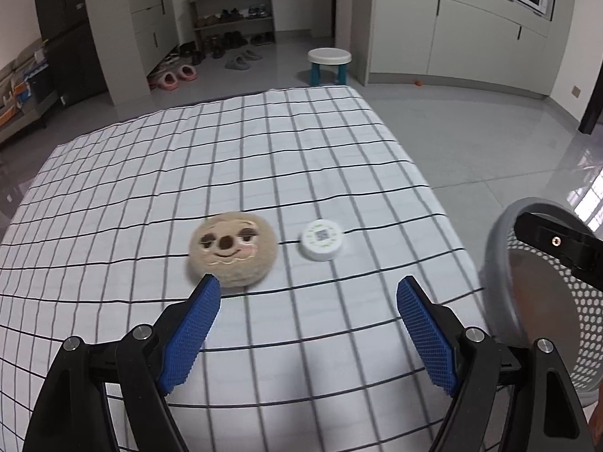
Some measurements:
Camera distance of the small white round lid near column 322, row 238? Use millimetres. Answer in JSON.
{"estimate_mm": 240}
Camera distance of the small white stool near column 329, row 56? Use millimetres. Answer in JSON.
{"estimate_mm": 1370}
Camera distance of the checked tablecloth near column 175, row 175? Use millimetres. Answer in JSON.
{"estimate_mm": 318}
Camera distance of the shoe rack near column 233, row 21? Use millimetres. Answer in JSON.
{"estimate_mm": 2033}
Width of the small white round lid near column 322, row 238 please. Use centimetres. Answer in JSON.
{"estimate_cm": 3.8}
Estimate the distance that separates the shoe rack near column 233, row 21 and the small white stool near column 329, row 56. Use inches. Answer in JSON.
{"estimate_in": 54.1}
